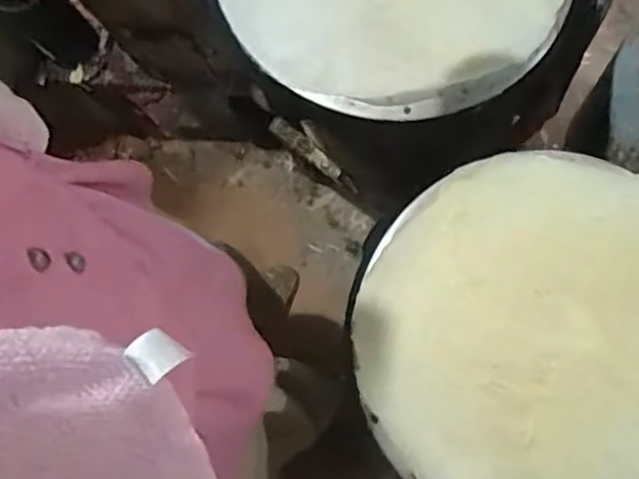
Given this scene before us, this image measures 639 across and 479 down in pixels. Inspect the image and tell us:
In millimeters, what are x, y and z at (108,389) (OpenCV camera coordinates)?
(-79, 60, 255)

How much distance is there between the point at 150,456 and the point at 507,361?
1.299ft

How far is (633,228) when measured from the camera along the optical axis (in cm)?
55.5

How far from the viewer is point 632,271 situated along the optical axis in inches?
21.54

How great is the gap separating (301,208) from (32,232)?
113.5 cm

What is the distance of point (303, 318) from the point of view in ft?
4.524

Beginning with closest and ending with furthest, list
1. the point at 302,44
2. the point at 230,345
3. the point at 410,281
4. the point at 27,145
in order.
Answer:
1. the point at 27,145
2. the point at 230,345
3. the point at 410,281
4. the point at 302,44

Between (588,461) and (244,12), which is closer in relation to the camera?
(588,461)

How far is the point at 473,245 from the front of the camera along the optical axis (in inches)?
23.24

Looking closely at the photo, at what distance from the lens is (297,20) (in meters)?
0.685

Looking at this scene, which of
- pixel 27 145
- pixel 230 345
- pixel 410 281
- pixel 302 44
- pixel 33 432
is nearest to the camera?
pixel 33 432

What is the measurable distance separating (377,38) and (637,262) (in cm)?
36.2

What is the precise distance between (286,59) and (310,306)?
79.4 cm

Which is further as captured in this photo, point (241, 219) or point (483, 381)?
point (241, 219)

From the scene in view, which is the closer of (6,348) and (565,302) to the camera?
(6,348)

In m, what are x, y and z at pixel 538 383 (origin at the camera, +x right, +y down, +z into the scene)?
(0.215, 0.141, 0.554)

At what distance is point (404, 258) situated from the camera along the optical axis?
1.973ft

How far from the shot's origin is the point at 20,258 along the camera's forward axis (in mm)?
306

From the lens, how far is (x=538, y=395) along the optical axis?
55.1cm

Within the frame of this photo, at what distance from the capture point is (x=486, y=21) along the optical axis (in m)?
0.641

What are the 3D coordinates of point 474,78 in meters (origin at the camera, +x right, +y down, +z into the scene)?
(0.168, -0.169, 0.629)

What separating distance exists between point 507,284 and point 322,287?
834 mm

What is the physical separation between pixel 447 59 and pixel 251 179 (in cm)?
88.5
